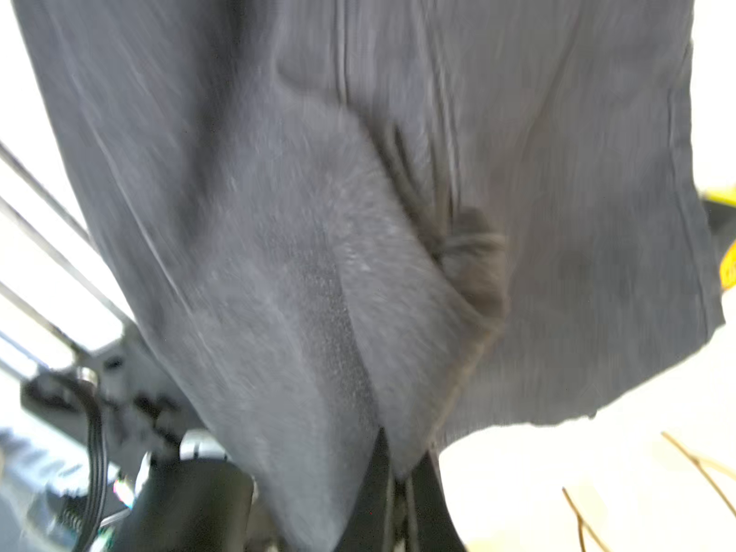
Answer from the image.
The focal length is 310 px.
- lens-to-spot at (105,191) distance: 12.8 cm.
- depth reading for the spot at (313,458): 16.2 cm.
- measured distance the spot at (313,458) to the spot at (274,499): 5.3 cm.
